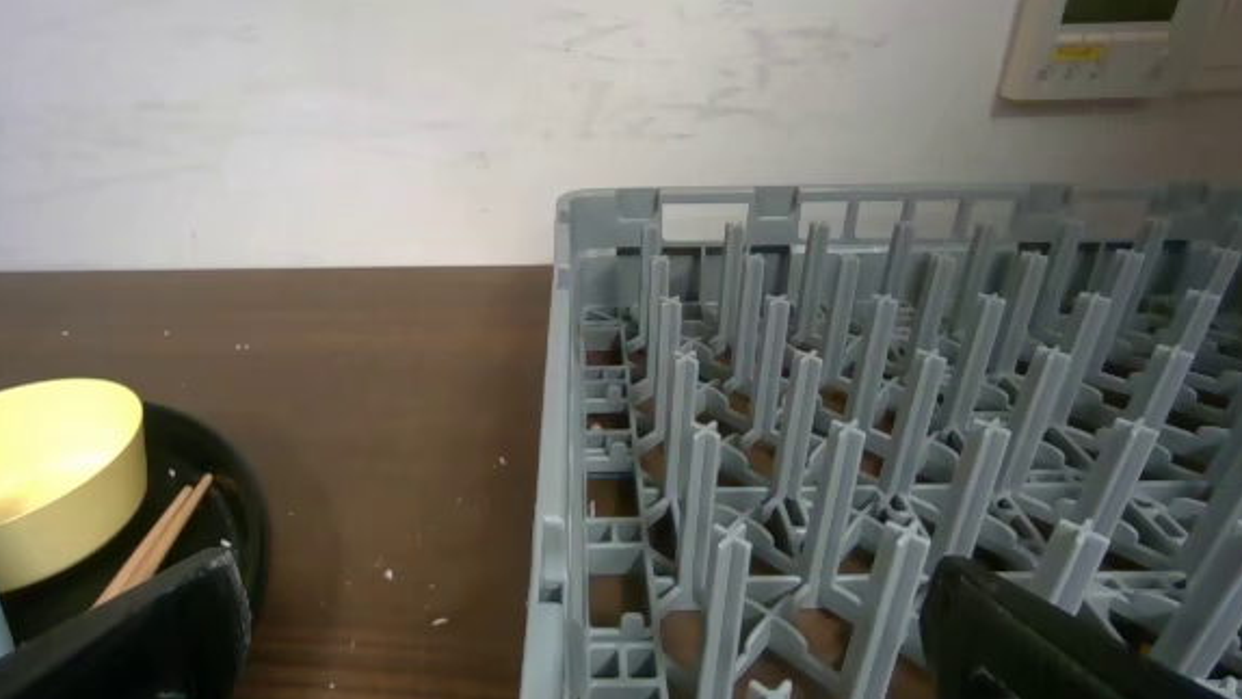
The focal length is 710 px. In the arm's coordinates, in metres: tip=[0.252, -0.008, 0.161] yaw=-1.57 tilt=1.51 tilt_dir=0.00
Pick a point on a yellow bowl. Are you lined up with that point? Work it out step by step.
Yellow bowl: pixel (20, 477)
Where the gripper would land if lowered vertically: below the picture
Offset right in the picture: about -0.297 m
Offset up in the picture: about 0.216 m
Picture right, in the arm's axes = (cos(yaw), sin(yaw)) = (cos(-1.57), sin(-1.57)) = (0.001, -1.000)
Picture up, in the arm's axes = (-sin(yaw), cos(yaw)) = (1.000, 0.001)
Move = offset right * picture right + offset up * picture up = -0.297 * (0.001, -1.000) + 0.216 * (1.000, 0.001) = (0.216, 0.297) m
Target = tip + move = (0.252, -0.008) + (0.216, 0.297) = (0.468, 0.289) m
Length of the move = sqrt(0.216^2 + 0.297^2) = 0.367 m
Lined up (within 0.02 m)? 0.367 >= 0.02, so no
